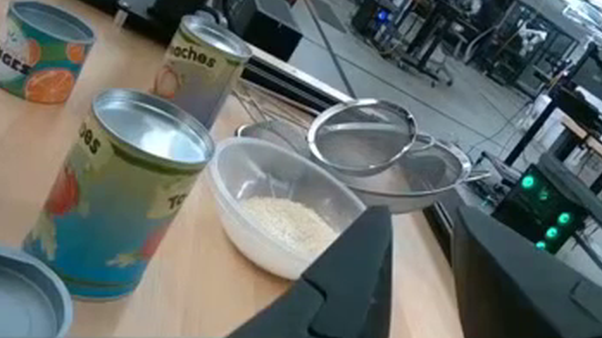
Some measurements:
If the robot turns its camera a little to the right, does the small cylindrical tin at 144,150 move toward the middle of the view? no
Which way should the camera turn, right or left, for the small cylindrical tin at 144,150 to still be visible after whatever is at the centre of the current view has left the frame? left
